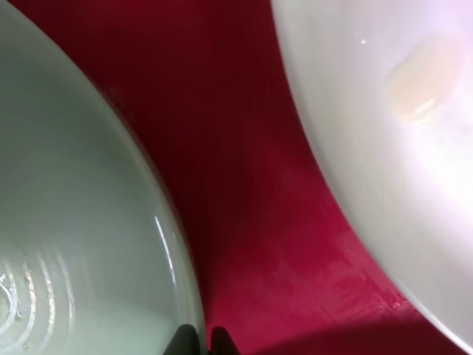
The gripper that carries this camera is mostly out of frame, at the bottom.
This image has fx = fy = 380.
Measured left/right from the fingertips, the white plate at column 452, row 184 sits 4.6 cm to the right.
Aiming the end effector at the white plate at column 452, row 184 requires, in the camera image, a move up.
